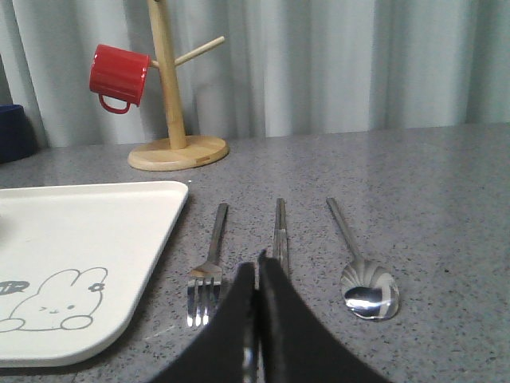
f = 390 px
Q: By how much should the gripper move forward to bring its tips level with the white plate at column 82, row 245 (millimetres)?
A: about 215 millimetres
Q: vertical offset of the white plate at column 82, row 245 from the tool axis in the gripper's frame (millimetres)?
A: down 108 millimetres
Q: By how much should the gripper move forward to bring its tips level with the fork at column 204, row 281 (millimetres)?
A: about 129 millimetres
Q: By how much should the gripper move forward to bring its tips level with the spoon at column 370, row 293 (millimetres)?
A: about 118 millimetres
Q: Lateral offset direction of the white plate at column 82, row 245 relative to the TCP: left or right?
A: left
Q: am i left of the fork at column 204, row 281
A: no
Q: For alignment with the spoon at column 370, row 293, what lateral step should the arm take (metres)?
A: right 0.073 metres
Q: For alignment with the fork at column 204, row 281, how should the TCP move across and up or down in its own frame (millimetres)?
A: left 37 millimetres and down 86 millimetres
